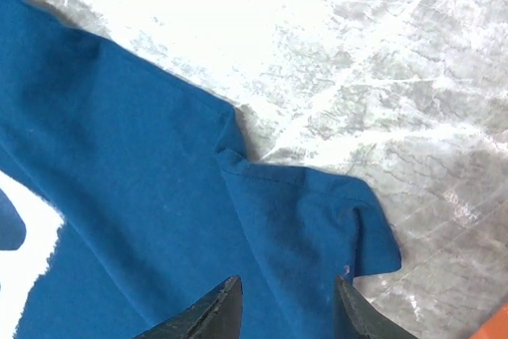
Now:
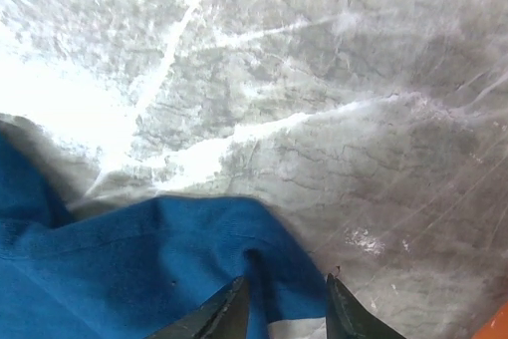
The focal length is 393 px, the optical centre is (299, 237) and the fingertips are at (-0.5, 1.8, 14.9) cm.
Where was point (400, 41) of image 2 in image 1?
[471, 97]
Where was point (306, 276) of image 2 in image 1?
[387, 238]
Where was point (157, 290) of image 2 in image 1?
[292, 223]
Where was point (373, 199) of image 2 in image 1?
[439, 196]
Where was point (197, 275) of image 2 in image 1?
[318, 221]
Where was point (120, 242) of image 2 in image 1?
[283, 183]
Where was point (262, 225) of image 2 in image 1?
[366, 197]
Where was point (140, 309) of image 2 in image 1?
[282, 231]
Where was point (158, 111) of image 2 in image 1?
[322, 115]
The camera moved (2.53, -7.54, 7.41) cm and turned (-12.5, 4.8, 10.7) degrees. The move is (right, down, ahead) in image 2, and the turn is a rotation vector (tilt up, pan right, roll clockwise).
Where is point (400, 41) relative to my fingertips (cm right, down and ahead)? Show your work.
Same point in image 1: (471, 97)
Lens distortion: small
Without the rotation = (471, 97) rotated by (12.5, -4.8, -10.7) degrees = (411, -33)
Shift in y = -33 − 41 = -74 px
Pixels from centre = -33 − 237 = -270 px
Depth = (focal length × move down − pixels from centre × move ahead) ÷ shift = (393 × (-7.54) − (-270) × 7.41) ÷ (-74) = (-2963.22 − (-2000.7)) ÷ (-74) = -962.52 ÷ (-74) = 13.0 cm
Right of the camera = (x − centre x) × depth ÷ focal length = (400 − 299) × 13.0 ÷ 393 = 3.3 cm
Down from the camera = (y − centre y) × depth ÷ focal length = (41 − 237) × 13.0 ÷ 393 = -6.5 cm
From the fingertips = (right, down, depth) − fingertips = (3.3, -6.5, 13.0) − (-0.5, 1.8, 14.9) = (3.8, -8.3, -1.9) cm
Between the fingers? no
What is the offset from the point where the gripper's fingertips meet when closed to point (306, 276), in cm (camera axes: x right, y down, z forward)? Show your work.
Same point in image 1: (387, 238)
Lens distortion: small
Without the rotation = (387, 238) rotated by (12.5, -4.8, -10.7) degrees = (346, 138)
Shift in y = 138 − 276 = -138 px
Pixels from centre = 138 − 237 = -99 px
Depth = (focal length × move down − pixels from centre × move ahead) ÷ shift = (393 × (-7.54) − (-99) × 7.41) ÷ (-138) = (-2963.22 − (-733.59)) ÷ (-138) = -2229.63 ÷ (-138) = 16.2 cm
Right of the camera = (x − centre x) × depth ÷ focal length = (306 − 299) × 16.2 ÷ 393 = 0.3 cm
Down from the camera = (y − centre y) × depth ÷ focal length = (276 − 237) × 16.2 ÷ 393 = 1.6 cm
From the fingertips = (right, down, depth) − fingertips = (0.3, 1.6, 16.2) − (-0.5, 1.8, 14.9) = (0.8, -0.2, 1.3) cm
Between the fingers? maybe
